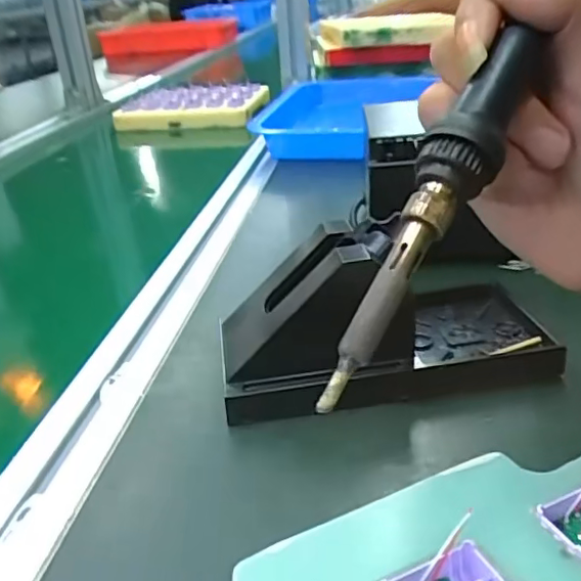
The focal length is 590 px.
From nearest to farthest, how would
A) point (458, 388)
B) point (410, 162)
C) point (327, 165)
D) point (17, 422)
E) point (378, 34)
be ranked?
point (458, 388), point (410, 162), point (327, 165), point (378, 34), point (17, 422)

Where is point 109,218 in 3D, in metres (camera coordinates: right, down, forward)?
(-0.337, -0.135, 1.108)

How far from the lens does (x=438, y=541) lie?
173mm

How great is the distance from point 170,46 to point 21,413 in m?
1.070

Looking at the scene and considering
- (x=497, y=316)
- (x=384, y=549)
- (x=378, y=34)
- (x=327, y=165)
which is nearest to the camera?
(x=384, y=549)

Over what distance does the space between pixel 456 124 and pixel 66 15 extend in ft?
2.855

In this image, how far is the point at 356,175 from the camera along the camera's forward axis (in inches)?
24.05

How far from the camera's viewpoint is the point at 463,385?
272 mm

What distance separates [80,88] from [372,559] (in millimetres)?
918

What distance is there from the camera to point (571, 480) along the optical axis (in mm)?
189

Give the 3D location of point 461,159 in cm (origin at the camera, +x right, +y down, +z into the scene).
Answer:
(4.6, -3.5, 15.9)

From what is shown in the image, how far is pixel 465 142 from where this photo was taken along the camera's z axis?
0.523 feet

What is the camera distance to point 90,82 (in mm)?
925

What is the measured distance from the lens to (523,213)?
0.216m

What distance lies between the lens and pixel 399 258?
0.158 metres

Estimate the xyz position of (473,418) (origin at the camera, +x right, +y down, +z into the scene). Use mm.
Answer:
(84, 59, 273)

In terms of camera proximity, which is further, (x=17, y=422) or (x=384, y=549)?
(x=17, y=422)

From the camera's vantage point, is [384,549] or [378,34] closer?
[384,549]

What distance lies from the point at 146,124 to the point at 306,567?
0.780m

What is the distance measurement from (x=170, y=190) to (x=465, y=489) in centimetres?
95.9

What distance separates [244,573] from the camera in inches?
6.56

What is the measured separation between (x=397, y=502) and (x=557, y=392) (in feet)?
0.435

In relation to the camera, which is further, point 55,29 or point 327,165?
point 55,29
